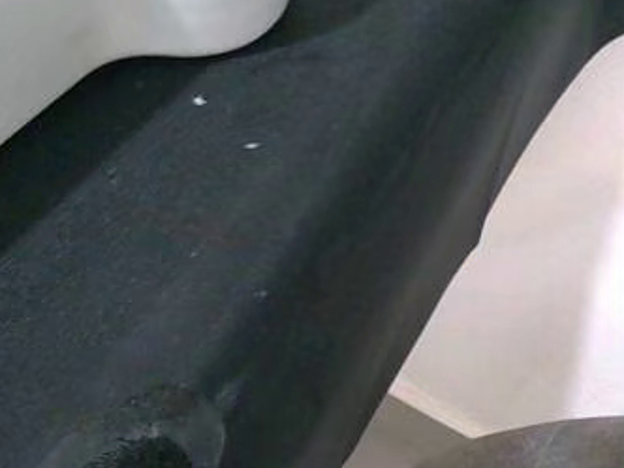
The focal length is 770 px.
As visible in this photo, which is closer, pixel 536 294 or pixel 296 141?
pixel 296 141

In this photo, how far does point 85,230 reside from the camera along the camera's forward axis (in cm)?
15.9

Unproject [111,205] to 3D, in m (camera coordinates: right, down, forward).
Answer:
(-0.040, -0.005, 0.163)

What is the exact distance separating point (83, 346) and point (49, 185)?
0.044 meters

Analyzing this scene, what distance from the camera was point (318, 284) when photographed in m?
0.158

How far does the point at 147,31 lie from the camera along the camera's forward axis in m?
0.188

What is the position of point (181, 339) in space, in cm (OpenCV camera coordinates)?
(-2.3, 1.9, 14.2)

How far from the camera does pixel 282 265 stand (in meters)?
0.152

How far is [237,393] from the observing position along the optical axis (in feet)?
0.461

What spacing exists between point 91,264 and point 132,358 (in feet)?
0.073

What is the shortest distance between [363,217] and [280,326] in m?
0.033

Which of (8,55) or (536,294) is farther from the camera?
(536,294)

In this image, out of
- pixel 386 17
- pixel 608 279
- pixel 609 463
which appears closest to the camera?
pixel 386 17

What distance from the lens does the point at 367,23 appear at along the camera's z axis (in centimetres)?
19.4

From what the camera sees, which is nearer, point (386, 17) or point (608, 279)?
point (386, 17)

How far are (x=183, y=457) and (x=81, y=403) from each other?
0.053m

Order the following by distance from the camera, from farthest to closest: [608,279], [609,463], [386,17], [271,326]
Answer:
[608,279] > [609,463] > [386,17] > [271,326]

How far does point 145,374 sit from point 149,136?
59 millimetres

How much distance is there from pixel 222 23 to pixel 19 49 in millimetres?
51

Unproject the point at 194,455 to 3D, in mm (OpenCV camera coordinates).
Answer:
(-14, 27, 92)

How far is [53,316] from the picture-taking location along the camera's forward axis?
0.476 feet

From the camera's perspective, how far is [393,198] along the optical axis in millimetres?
176

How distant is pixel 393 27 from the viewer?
0.638 ft
